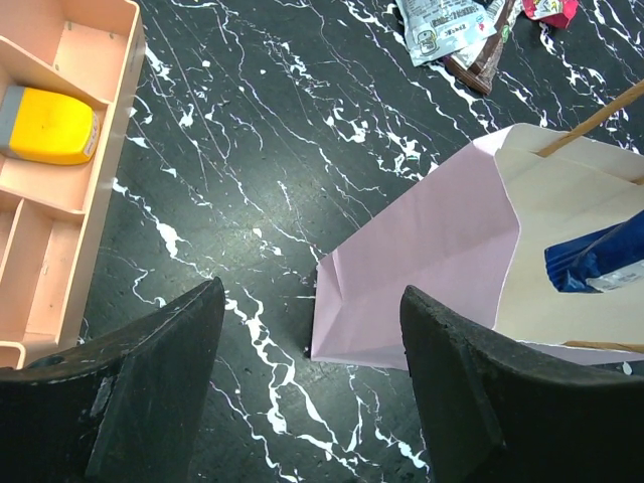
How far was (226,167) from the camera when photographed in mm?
325

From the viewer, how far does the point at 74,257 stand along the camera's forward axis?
245mm

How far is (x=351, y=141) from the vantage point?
362mm

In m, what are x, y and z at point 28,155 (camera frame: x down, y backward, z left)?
(-0.056, -0.248, 0.182)

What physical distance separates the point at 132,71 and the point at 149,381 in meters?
0.285

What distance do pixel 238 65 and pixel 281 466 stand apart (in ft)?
1.083

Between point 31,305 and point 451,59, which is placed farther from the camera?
point 451,59

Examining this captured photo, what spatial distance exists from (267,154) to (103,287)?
0.165 m

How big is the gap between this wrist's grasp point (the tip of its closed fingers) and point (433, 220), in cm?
7.1

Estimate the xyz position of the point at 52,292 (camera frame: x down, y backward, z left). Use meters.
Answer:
(0.032, -0.263, 0.176)

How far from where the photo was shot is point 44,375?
0.060 m

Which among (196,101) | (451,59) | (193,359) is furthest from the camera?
(451,59)

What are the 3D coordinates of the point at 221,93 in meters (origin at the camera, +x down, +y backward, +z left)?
(-0.129, -0.336, 0.079)

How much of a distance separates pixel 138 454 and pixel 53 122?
0.243 metres

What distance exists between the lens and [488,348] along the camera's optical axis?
0.085 meters

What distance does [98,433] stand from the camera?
0.215ft

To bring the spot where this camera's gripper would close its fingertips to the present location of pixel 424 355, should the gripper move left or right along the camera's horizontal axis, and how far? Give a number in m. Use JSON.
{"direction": "right", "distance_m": 0.034}

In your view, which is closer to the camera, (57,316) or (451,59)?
(57,316)

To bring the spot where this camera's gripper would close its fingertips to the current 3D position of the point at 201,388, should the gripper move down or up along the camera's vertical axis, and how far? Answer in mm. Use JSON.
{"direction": "down", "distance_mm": 26}

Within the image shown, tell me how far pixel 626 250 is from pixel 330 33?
0.323 m

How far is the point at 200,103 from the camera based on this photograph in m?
0.329

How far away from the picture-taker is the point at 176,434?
0.102m

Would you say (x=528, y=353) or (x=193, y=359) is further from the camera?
(x=193, y=359)

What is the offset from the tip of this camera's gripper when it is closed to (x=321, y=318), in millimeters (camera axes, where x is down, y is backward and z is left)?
(36, -143, -7)

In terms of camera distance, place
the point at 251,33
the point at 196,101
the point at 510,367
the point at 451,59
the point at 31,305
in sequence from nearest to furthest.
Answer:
the point at 510,367, the point at 31,305, the point at 196,101, the point at 251,33, the point at 451,59

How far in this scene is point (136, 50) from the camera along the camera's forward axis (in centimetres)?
29.7

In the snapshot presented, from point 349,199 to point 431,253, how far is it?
17.8 cm
